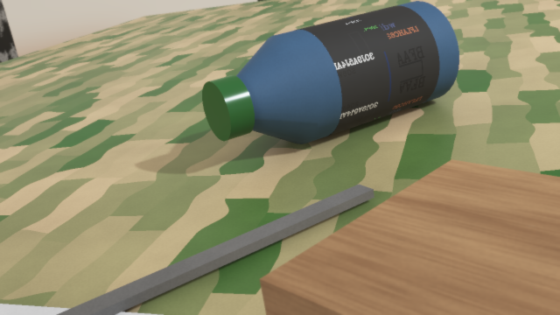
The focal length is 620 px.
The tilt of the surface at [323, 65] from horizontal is 61°.
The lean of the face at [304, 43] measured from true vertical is 59°.
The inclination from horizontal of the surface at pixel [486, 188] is 0°.
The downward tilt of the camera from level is 19°.
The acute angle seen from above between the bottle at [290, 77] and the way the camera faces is 62°.
